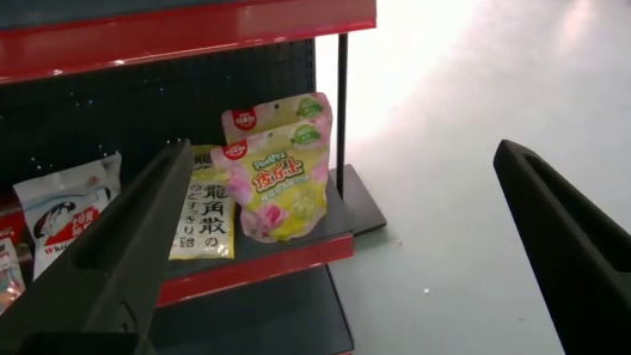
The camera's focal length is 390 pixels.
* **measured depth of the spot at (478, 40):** 226 centimetres
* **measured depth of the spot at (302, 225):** 67 centimetres
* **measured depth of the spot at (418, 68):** 208 centimetres
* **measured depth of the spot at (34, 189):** 68 centimetres
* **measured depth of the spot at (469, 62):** 212 centimetres
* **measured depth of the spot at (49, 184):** 69 centimetres
